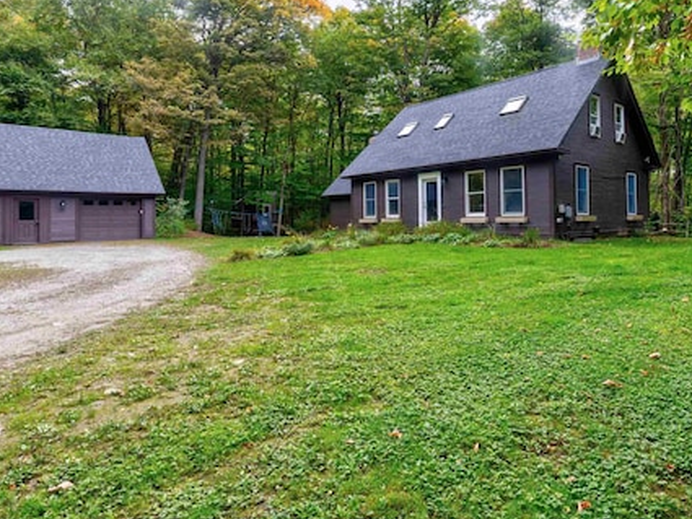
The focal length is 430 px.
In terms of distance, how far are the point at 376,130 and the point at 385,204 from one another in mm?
12100

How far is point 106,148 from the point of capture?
70.8 ft

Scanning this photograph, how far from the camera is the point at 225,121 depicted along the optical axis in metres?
22.8

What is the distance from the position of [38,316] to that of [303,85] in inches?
936

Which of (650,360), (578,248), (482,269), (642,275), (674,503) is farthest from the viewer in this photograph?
(578,248)

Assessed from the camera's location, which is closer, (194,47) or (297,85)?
(194,47)

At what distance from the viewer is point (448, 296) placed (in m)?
5.89

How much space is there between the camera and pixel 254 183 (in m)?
29.2

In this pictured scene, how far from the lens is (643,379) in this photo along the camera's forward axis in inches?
124

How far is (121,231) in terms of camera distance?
20579 millimetres

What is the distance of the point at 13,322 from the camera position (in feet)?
17.7

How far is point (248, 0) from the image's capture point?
22233 millimetres

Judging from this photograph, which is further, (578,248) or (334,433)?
(578,248)

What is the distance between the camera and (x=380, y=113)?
89.6 ft

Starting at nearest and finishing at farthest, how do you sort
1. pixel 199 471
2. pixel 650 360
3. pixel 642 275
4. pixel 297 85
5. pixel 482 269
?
1. pixel 199 471
2. pixel 650 360
3. pixel 642 275
4. pixel 482 269
5. pixel 297 85

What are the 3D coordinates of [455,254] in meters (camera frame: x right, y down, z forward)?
(2.58, -0.14, 10.07)

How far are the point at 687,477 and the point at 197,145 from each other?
2696 centimetres

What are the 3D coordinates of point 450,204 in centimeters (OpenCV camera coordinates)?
(364, -195, 1479)

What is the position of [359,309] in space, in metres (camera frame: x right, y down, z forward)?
(0.17, 0.62, 5.44)

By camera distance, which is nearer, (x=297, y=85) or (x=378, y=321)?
(x=378, y=321)

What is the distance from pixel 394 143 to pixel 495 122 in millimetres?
4513

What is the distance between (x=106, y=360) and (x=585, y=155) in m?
14.0

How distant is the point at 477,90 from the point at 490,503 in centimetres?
1733
